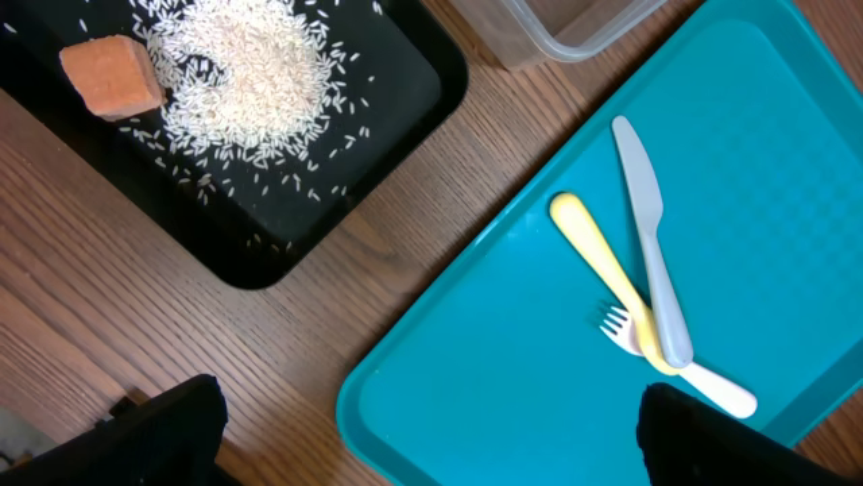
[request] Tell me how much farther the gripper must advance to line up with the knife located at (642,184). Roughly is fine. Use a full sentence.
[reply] Along the tool axis, the knife sits beyond the tool tip by 21 centimetres.
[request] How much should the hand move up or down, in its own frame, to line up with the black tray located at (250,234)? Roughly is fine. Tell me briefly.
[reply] Move 5 centimetres down.
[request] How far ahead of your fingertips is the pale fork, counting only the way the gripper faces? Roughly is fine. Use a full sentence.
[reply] The forward offset of the pale fork from the gripper's fingertips along the gripper's pointing direction is 18 centimetres.
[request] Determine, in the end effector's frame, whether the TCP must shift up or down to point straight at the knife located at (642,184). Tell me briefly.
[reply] It's down in the gripper's frame.
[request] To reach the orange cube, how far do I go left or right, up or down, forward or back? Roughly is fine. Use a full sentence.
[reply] Relative to the gripper's fingertips, the orange cube is positioned 18 centimetres left, 6 centimetres up and 18 centimetres forward.
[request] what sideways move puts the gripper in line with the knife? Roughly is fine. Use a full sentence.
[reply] Taken left-right from the claw, the knife is located 14 centimetres right.
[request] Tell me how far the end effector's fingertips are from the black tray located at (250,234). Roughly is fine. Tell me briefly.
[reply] Distance from the fingertips to the black tray: 22 centimetres.
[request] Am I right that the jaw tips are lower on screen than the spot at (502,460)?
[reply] No.
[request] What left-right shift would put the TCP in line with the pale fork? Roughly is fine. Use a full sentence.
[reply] Relative to the jaws, the side-to-side position of the pale fork is 23 centimetres right.
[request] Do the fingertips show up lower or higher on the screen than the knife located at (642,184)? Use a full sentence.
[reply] The fingertips are lower in the image.
